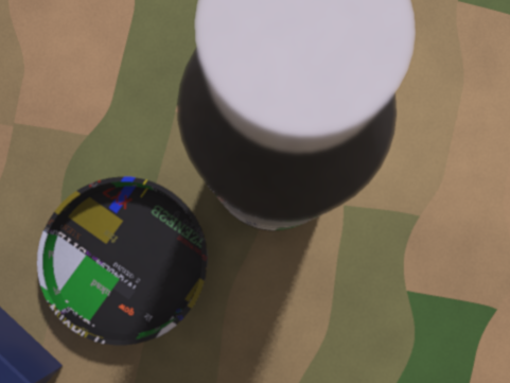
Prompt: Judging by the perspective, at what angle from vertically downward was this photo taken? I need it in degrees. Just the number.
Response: 6

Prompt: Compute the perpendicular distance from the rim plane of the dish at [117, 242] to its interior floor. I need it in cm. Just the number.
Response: 1

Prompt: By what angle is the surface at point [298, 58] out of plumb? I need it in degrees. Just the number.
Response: 90

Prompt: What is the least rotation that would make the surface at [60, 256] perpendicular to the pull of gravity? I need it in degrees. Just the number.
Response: 0

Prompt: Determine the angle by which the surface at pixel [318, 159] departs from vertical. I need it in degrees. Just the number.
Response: 20

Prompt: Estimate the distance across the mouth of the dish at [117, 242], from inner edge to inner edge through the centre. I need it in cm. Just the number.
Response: 6

